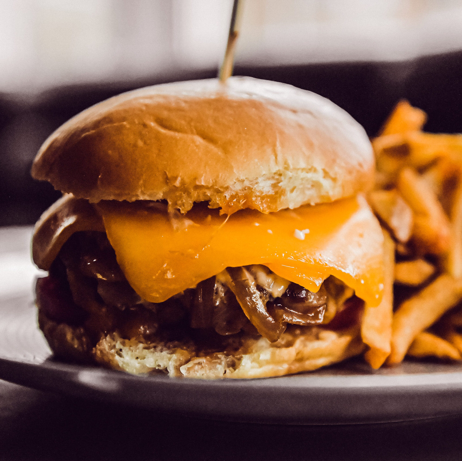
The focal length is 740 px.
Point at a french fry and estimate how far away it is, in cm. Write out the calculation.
Location: (380, 313)
Edge pixels: (373, 367), (388, 234)
Size in pixels = √((388 - 373)² + (367 - 234)²) = 134 px
True size ≈ 4.6 cm
Distance = focal length · true size / size in pixels = 740 · 4.6 / 134 = 25.4 cm
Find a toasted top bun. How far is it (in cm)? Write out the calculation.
Location: (210, 148)
Edge pixels: (41, 148), (369, 146)
Size in pixels = √((369 - 41)² + (148 - 146)²) = 328 px
True size ≈ 10.6 cm
Distance = focal length · true size / size in pixels = 740 · 10.6 / 328 = 23.9 cm
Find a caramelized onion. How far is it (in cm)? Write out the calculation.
Location: (254, 304)
Edge pixels: (230, 267), (276, 339)
Size in pixels = √((276 - 230)² + (339 - 267)²) = 85 px
True size ≈ 2.7 cm
Distance = focal length · true size / size in pixels = 740 · 2.7 / 85 = 23.5 cm
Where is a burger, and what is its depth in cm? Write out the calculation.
Location: (209, 232)
Edge pixels: (32, 246), (375, 221)
Size in pixels = √((375 - 32)² + (246 - 221)²) = 344 px
True size ≈ 11.3 cm
Distance = focal length · true size / size in pixels = 740 · 11.3 / 344 = 24.3 cm
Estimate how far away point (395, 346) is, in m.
0.26
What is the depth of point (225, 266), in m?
0.23
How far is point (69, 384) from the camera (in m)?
0.21
